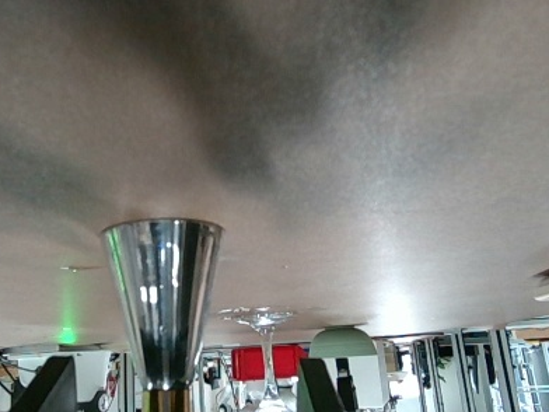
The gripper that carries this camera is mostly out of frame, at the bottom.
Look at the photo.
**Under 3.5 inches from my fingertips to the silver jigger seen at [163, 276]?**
yes

